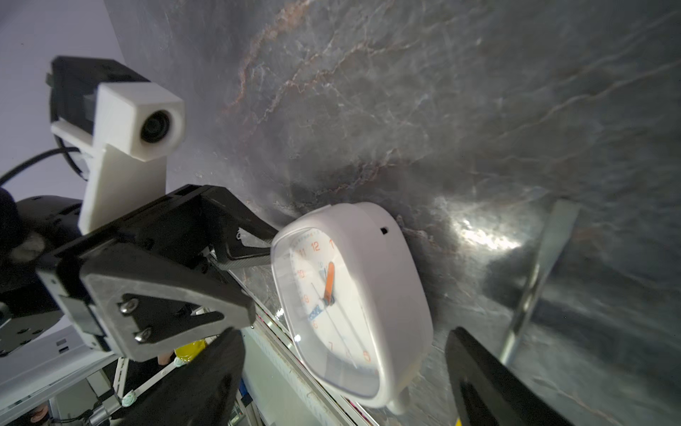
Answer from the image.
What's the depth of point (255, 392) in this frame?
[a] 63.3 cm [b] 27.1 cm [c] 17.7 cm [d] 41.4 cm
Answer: a
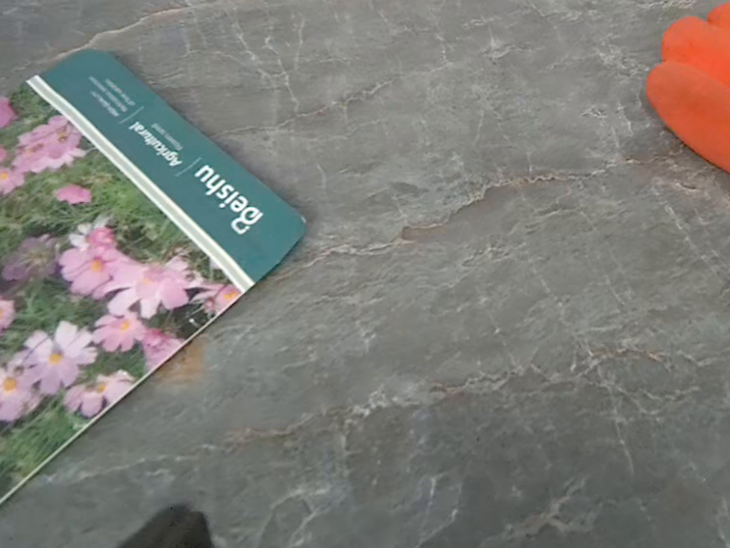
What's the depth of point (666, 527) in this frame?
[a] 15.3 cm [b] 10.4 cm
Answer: a
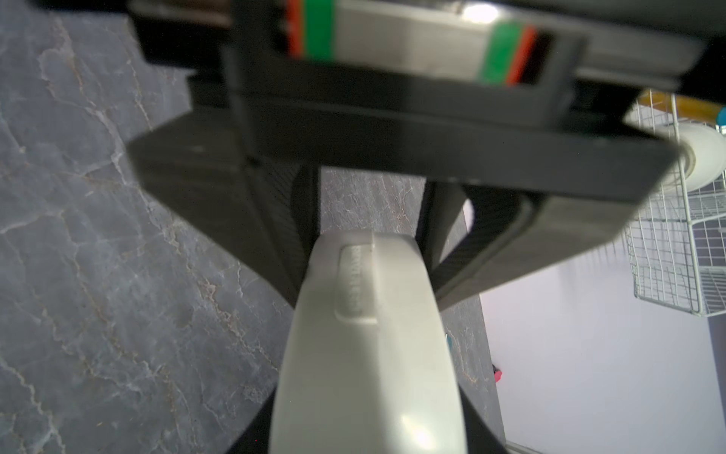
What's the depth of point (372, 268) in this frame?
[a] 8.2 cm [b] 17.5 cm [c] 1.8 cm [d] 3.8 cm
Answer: a
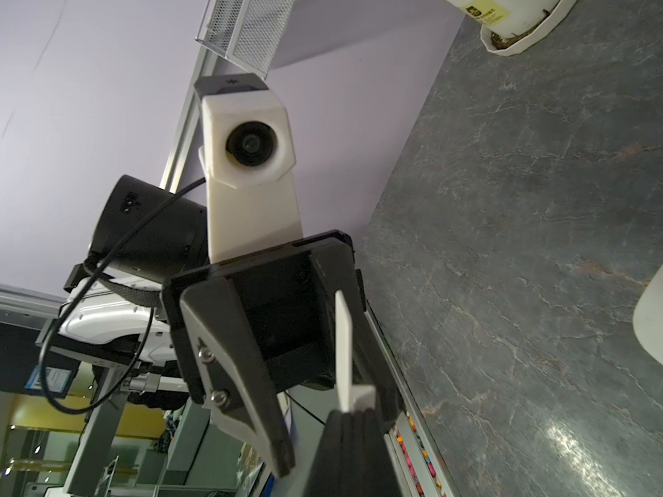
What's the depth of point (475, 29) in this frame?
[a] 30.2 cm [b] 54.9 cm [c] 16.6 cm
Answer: b
